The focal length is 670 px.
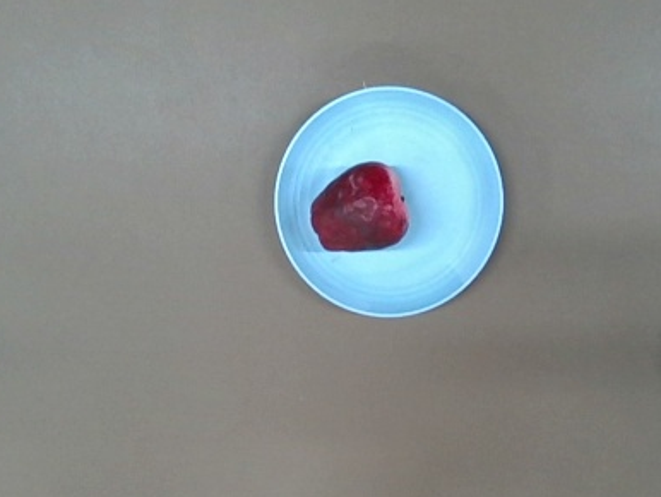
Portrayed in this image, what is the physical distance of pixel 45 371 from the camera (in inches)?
25.94

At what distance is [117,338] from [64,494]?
0.18 meters

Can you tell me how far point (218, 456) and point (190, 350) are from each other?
4.41 inches

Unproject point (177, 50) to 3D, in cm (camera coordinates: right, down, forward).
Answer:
(-13.4, -17.2, 60.6)

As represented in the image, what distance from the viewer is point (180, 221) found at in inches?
24.64

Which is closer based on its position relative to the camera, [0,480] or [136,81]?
[136,81]

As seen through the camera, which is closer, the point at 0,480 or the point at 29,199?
the point at 29,199

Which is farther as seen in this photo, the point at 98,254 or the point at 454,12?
the point at 98,254

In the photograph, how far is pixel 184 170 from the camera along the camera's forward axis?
0.62 meters

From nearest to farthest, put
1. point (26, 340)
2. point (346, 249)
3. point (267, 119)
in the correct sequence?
point (346, 249) < point (267, 119) < point (26, 340)

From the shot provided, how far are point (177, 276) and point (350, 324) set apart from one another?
0.554 ft

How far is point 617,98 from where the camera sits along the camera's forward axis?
0.57m

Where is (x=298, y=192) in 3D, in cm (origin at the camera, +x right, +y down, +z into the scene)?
(-2.8, -4.9, 60.4)

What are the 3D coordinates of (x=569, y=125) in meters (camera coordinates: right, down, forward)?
(0.210, -0.107, 0.582)

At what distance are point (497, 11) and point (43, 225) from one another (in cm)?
45.3

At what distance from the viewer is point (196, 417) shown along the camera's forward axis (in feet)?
2.14

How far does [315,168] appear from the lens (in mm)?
604

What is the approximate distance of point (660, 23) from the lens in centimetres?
56.5

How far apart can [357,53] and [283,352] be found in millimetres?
279

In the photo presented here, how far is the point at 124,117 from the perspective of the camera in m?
0.62

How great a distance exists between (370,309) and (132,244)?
0.23 metres

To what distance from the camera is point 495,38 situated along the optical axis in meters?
0.58

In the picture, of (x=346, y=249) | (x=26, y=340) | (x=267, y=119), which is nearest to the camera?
(x=346, y=249)
